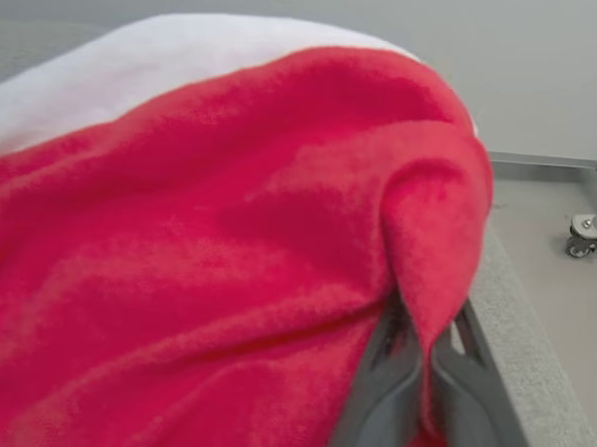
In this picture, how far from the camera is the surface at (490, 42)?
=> 0.616 metres
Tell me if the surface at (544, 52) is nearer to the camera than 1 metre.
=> Yes
